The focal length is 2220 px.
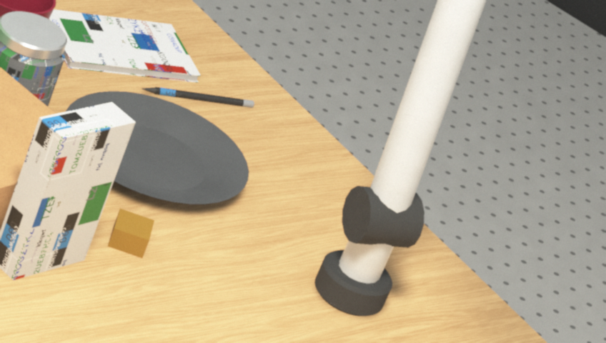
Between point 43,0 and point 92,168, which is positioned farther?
point 43,0

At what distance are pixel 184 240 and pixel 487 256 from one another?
1.900 meters

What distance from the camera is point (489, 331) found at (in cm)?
243.8

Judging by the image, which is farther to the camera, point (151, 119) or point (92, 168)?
point (151, 119)

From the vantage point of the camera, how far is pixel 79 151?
215.2cm

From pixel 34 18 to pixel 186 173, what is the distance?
0.243m

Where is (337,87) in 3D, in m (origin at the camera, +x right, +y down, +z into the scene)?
(0.072, -0.174, 4.582)

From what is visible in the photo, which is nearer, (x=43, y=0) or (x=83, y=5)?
(x=43, y=0)

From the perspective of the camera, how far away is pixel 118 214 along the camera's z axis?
2327 mm

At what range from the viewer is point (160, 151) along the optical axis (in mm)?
2506

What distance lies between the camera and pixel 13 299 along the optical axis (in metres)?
2.176

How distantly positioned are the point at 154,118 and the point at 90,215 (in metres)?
0.338

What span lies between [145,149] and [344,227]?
0.915ft

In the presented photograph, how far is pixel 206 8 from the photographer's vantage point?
4676 mm

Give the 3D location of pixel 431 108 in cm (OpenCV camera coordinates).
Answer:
(13.1, -6.5, 227.1)

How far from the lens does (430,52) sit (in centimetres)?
225.2

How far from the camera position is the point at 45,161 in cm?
214.1
